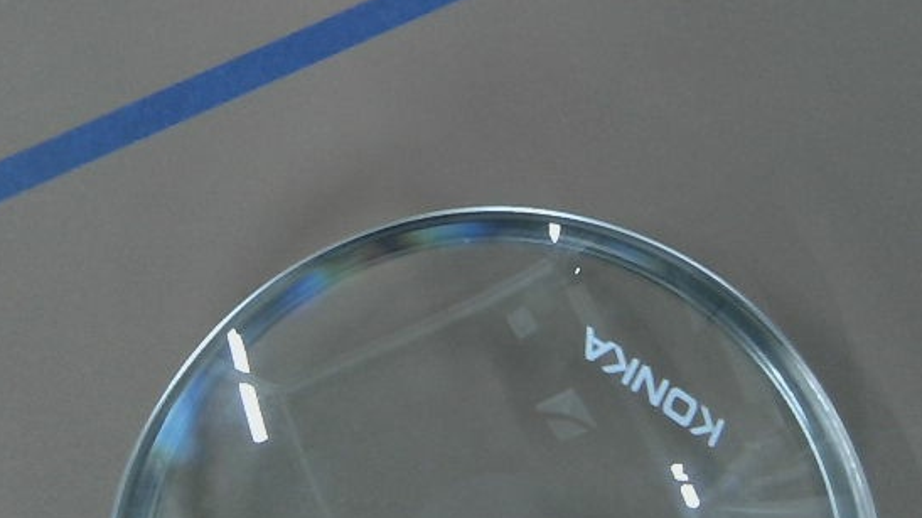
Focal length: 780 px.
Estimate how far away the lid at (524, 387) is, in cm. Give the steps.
Real size ≈ 16.4 cm
Edge pixels: (171, 387), (818, 387)
Apparent size = 818 - 171 = 647 px
Depth = focal length · real size / apparent size = 780 · 16.4 / 647 = 19.8 cm
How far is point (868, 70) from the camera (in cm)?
22.4
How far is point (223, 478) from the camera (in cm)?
19.8
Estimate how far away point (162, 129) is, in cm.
21.2
